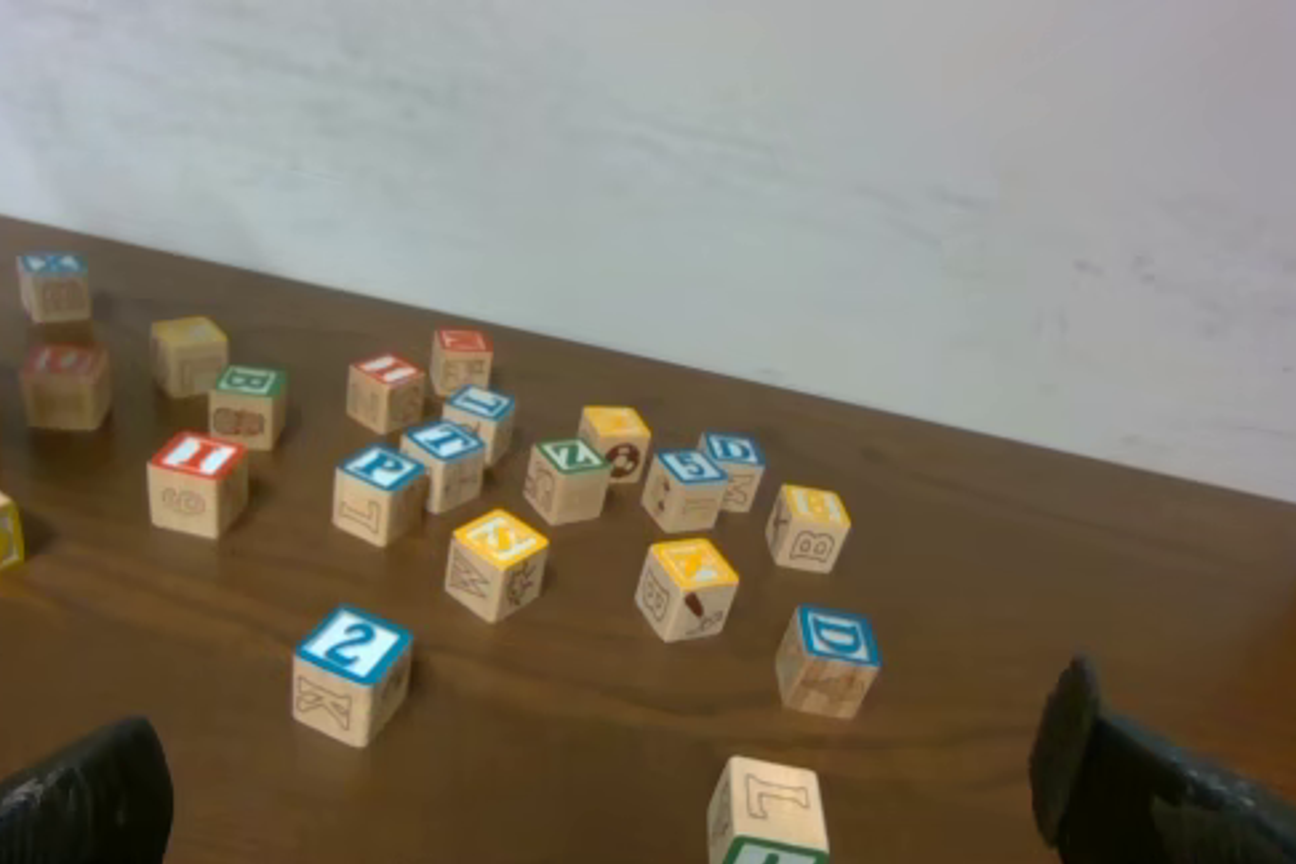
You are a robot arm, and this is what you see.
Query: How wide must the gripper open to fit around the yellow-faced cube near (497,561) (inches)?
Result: 1.7
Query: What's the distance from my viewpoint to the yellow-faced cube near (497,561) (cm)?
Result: 34.3
